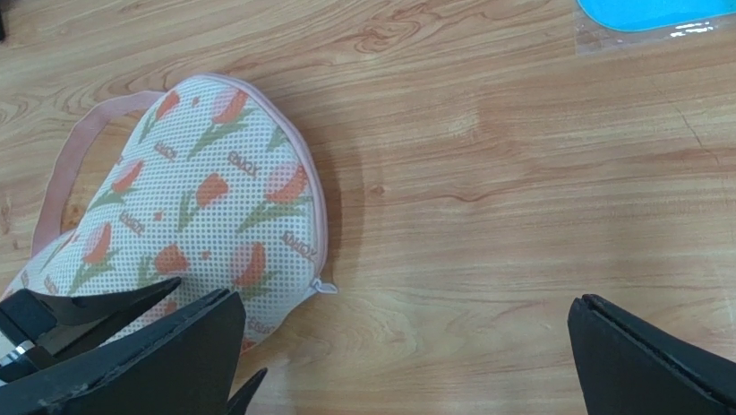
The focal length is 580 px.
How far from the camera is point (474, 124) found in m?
0.34

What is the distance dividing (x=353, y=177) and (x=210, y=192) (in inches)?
3.41

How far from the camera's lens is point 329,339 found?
360 mm

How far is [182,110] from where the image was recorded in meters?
0.37

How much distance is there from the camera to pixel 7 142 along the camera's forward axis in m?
0.54

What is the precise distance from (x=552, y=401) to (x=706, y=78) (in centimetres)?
18.4

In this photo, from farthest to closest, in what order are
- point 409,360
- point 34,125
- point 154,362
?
point 34,125
point 409,360
point 154,362

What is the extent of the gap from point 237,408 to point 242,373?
7.9cm

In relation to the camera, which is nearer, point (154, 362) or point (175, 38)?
point (154, 362)

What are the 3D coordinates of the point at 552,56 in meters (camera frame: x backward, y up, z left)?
(-0.322, 0.085, -0.104)

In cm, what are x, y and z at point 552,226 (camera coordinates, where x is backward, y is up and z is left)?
(-30.8, -1.0, -10.1)

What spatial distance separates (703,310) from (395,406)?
0.572 feet

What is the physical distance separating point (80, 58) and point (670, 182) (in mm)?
473

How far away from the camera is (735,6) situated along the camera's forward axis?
0.923ft

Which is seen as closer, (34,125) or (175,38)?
(175,38)

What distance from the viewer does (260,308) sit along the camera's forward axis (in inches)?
13.33

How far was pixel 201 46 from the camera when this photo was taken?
0.45 metres

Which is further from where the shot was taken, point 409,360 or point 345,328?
point 345,328

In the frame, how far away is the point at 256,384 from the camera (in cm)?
33.5

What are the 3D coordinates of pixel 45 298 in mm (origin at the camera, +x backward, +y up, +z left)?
(-257, -40, 140)

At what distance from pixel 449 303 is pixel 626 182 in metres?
0.12

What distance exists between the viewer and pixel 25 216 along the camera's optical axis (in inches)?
20.35

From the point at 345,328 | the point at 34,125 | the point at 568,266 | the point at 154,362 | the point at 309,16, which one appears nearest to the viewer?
the point at 154,362
